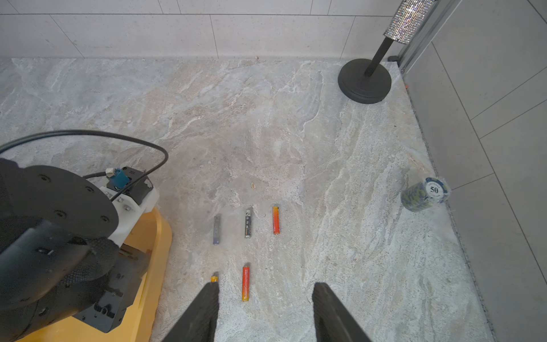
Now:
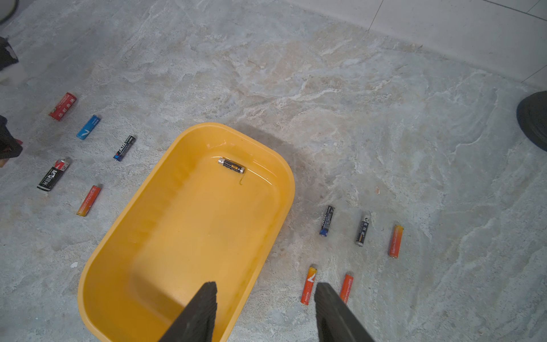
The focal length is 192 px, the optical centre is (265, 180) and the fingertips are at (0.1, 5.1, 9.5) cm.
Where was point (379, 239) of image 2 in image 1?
[264, 225]
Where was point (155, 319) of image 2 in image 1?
out of view
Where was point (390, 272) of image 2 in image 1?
[279, 247]
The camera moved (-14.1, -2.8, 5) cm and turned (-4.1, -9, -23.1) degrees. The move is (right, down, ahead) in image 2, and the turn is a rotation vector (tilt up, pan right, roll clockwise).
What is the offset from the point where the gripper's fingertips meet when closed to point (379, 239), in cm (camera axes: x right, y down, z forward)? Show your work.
Match in image 1: (264, 225)
Lens distortion: small
With the camera's turn undone = (264, 225) rotated by (4.1, 9, 23.1) degrees = (279, 213)
Disparity in x = 279 − 379 = -100 px
Pixels from centre = 279 − 265 = 14 px
Depth = (focal length × move right − pixels from centre × move ahead) / disparity = (192 × (-14.1) − 14 × 5) / (-100) = (-2707.2 − 70) / (-100) = -2777.2 / (-100) = 27.8 cm
Right of the camera ≈ 16.6 cm
Down from the camera ≈ 8.0 cm
From the fingertips = (right, down, depth) − fingertips = (16.6, 8.0, 27.8) − (0.1, 5.1, 9.5) = (16.5, 2.9, 18.3) cm
Between the fingers? no
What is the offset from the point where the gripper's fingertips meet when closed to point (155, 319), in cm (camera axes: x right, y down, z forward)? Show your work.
Match in image 1: out of view, so can't triangulate
Depth by eye ≈ 24.3 cm
Right of the camera ≈ -13.9 cm
Down from the camera ≈ 16.3 cm
From the fingertips = (right, down, depth) − fingertips = (-13.9, 16.3, 24.3) − (0.1, 5.1, 9.5) = (-14.0, 11.2, 14.8) cm
Between the fingers? no
